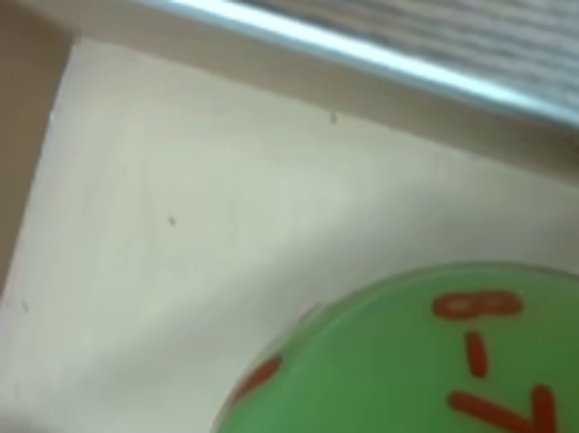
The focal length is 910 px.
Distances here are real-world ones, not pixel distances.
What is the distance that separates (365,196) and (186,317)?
0.060m

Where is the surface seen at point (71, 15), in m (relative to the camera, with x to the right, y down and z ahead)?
(-0.049, -0.047, 0.232)

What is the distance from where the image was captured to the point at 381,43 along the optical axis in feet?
0.810

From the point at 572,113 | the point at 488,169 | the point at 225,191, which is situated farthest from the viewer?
the point at 225,191

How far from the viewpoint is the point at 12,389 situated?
27.2 cm

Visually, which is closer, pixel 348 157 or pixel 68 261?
pixel 348 157

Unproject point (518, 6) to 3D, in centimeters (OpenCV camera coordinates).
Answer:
(6.0, -5.5, 23.6)

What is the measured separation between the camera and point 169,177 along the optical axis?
10.25 inches

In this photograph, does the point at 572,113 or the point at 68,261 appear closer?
the point at 572,113

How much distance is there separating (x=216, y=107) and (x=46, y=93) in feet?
0.154

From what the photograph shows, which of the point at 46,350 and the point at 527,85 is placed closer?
the point at 527,85

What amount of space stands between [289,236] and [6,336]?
0.287 feet

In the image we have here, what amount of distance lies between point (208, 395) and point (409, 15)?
11.6 centimetres

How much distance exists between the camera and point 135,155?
264mm

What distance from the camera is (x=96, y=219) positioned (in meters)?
0.266

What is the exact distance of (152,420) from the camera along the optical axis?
0.258 m

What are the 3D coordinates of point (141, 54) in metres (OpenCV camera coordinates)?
(-0.039, -0.044, 0.265)

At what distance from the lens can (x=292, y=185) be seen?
0.249 meters

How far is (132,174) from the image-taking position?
0.865ft

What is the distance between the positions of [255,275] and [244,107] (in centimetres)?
4.5

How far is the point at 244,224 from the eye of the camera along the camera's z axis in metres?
0.253

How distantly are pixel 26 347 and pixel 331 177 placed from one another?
100mm

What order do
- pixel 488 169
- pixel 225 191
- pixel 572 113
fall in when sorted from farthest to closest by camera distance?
pixel 225 191
pixel 488 169
pixel 572 113
